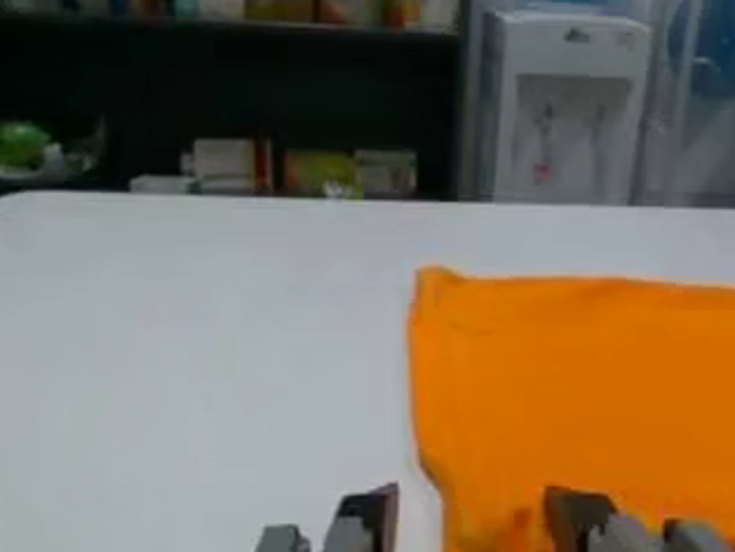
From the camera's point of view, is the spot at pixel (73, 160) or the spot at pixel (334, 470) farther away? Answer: The spot at pixel (73, 160) is farther.
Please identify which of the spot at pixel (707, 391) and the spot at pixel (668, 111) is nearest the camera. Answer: The closer one is the spot at pixel (707, 391).
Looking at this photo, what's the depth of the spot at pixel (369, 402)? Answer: The depth is 35.2 centimeters.
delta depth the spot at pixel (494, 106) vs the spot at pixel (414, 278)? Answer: The spot at pixel (494, 106) is 113.7 centimeters farther back.
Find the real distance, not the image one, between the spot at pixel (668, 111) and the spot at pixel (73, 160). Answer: It comes to 141.6 centimeters.
